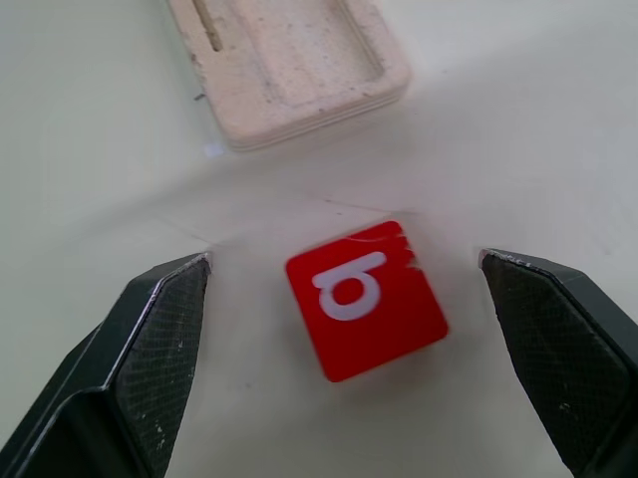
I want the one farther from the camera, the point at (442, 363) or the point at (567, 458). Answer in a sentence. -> Given the point at (442, 363) and the point at (567, 458), the farther one from the lens is the point at (442, 363).
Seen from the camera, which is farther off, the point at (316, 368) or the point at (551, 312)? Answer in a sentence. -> Comparing how far the point at (316, 368) and the point at (551, 312) are from the camera, the farther is the point at (316, 368).
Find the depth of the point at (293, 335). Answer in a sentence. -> Measured from the camera, the point at (293, 335) is 3.9 inches away.
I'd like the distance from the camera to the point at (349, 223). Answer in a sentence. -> The photo places the point at (349, 223) at a depth of 4.2 inches.
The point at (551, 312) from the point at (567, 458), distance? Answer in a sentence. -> From the point at (551, 312) to the point at (567, 458) it is 1.0 inches.
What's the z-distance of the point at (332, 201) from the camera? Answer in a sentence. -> The distance between the lens and the point at (332, 201) is 4.3 inches.
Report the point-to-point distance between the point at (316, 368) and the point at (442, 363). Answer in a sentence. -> The distance from the point at (316, 368) to the point at (442, 363) is 1.2 inches.
